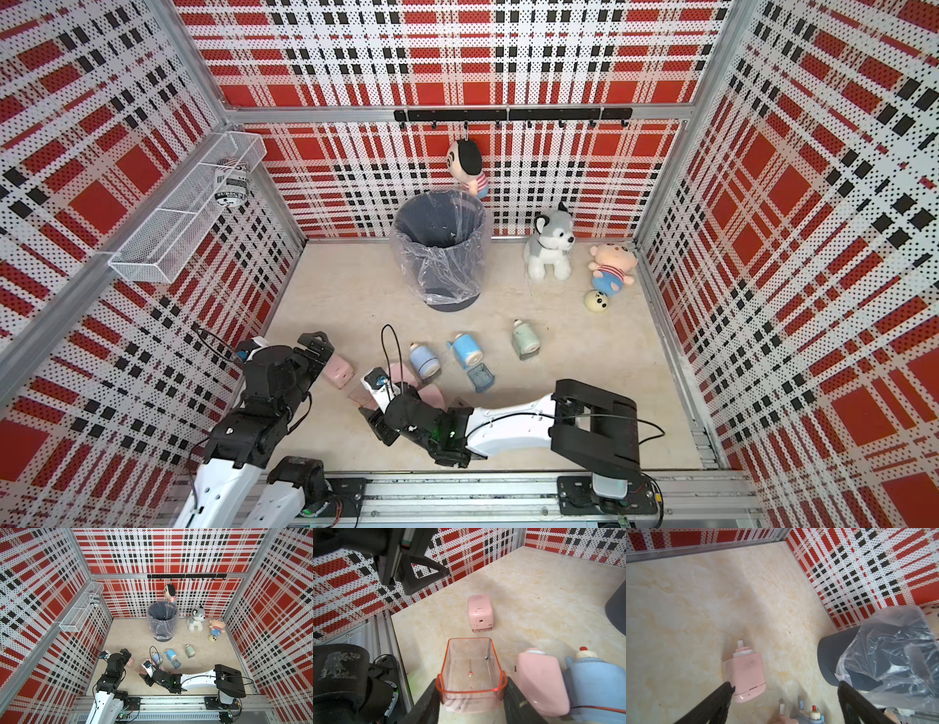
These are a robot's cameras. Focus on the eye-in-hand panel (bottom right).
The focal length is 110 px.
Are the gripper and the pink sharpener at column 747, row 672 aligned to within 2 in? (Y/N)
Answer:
N.
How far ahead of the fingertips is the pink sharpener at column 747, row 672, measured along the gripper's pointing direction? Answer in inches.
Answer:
2.5
